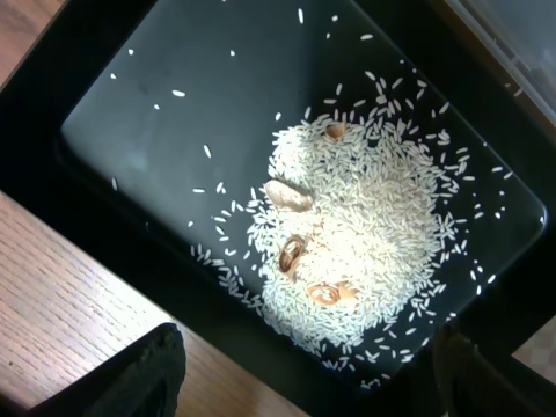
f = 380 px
point 7,56 camera range: 202mm.
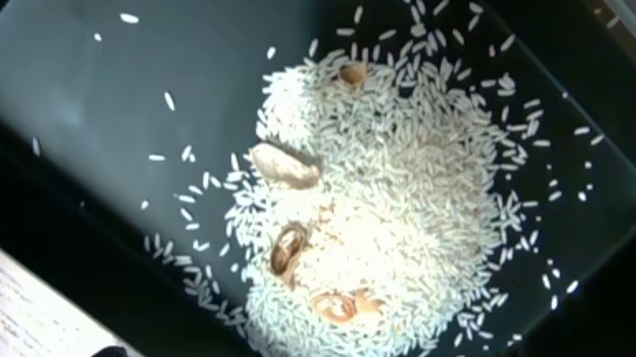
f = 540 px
point 75,27 camera range: 196mm.
